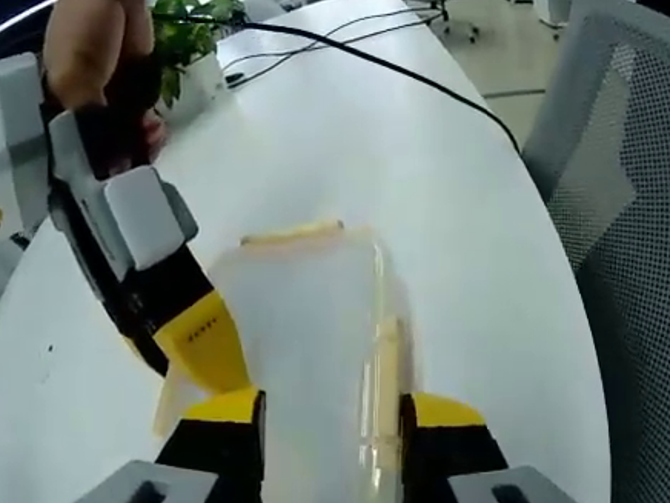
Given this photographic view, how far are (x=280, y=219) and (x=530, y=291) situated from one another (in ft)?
0.742

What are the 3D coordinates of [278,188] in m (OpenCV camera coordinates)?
(-0.060, -0.067, 0.341)

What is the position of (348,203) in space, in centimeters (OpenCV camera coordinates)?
(1.2, -4.3, 29.2)

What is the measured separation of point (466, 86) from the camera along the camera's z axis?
36.7 cm

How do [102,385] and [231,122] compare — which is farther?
[231,122]

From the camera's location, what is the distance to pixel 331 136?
0.377 meters

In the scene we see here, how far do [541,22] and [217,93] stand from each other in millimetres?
3767

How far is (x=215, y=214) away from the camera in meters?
0.350

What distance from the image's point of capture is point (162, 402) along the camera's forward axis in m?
0.213

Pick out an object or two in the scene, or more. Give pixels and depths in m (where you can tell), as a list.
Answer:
- yellow latch [291, 233]: 0.290 m
- potted plant [189, 25]
- black cable [374, 59]
- white worktop [357, 140]: 0.352 m
- clear plastic food container [309, 385]

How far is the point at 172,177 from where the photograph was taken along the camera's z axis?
0.461 m

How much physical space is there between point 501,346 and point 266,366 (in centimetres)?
15.6

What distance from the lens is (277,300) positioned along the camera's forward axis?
0.248 metres

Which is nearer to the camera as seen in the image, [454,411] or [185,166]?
[454,411]

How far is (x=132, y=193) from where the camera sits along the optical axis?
0.087 m

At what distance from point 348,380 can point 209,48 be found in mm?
730

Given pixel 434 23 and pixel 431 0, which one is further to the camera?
pixel 434 23

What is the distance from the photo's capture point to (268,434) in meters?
0.183
